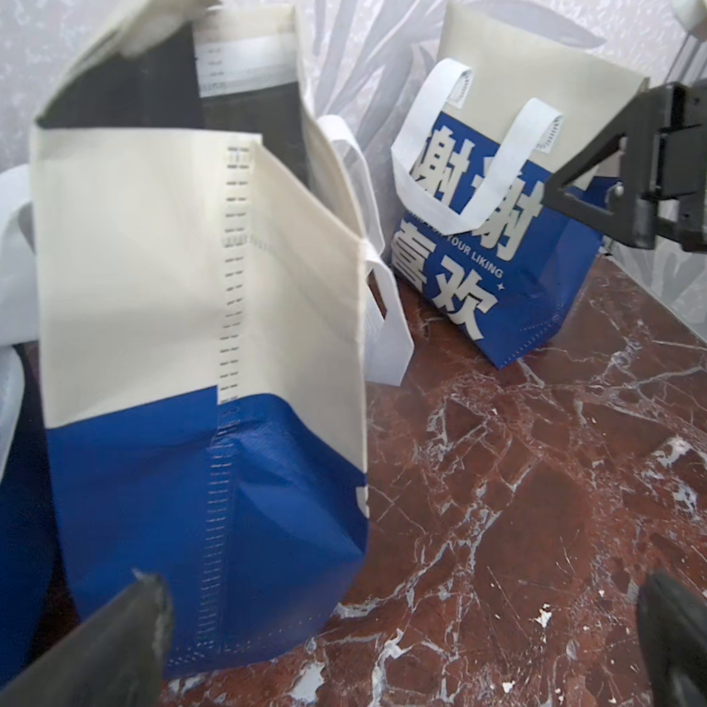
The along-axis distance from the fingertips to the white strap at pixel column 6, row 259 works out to 0.064 metres.
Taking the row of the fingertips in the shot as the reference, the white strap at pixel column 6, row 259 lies above it.
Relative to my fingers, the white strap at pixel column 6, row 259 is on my left.
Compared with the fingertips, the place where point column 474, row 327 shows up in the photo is higher.
